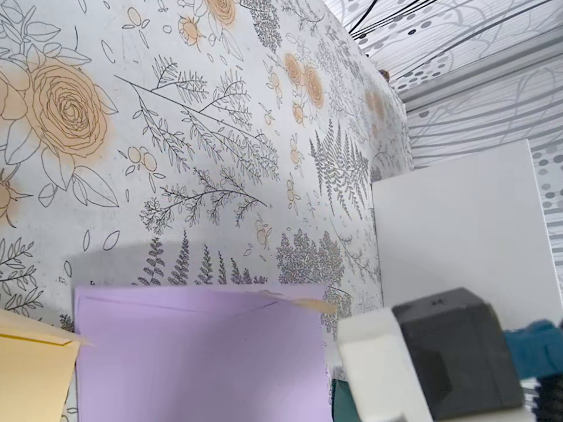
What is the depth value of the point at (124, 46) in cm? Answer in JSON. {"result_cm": 20.3}
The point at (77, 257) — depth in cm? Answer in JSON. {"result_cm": 15.2}
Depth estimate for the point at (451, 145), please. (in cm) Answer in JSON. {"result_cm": 77.8}
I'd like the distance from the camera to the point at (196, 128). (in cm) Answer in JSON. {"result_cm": 24.4}
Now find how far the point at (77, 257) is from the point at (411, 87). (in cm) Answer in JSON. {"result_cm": 73.4}
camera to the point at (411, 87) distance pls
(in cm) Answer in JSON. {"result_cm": 79.0}
